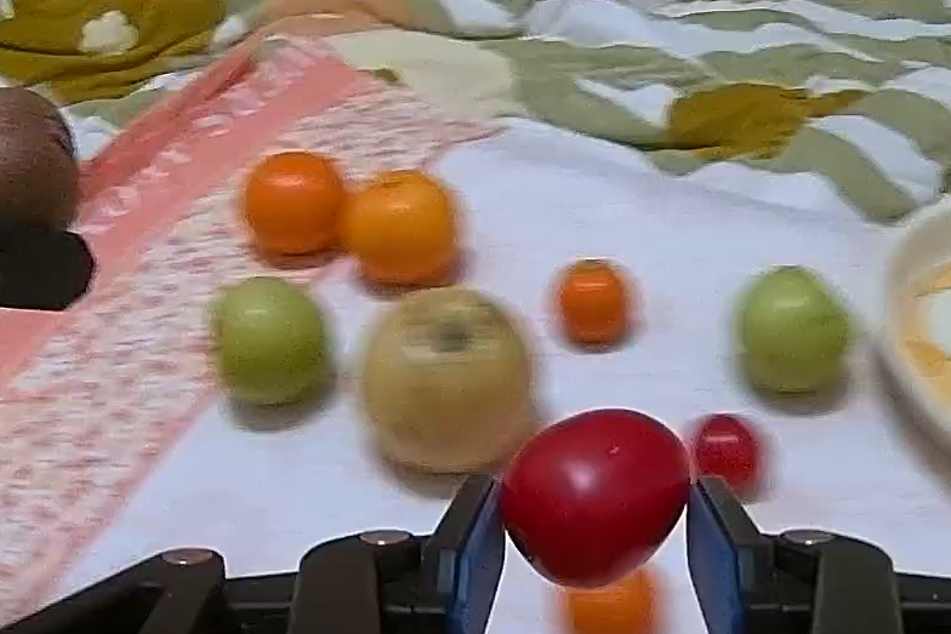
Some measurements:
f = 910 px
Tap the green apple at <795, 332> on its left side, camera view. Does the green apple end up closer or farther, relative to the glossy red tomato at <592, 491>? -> farther
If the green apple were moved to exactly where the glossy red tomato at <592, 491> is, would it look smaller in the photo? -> no
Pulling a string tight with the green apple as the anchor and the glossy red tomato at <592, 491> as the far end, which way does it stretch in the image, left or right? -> left
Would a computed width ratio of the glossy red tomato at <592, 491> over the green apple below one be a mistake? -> no
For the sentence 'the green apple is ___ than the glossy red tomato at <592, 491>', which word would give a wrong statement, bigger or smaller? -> smaller
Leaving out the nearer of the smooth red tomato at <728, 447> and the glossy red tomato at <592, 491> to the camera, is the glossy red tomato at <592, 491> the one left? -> no
